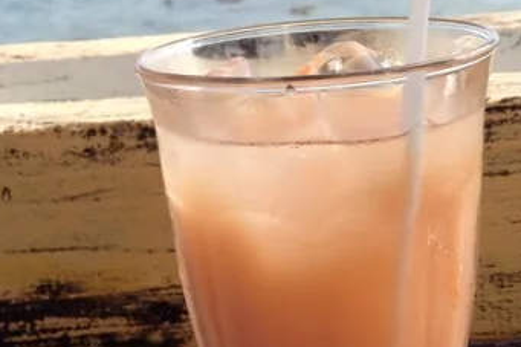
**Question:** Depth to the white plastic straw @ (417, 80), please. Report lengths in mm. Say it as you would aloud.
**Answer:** Three hundred eighty-six millimetres.

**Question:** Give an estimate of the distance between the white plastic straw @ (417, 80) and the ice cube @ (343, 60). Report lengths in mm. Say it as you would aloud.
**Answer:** Twenty-nine millimetres.

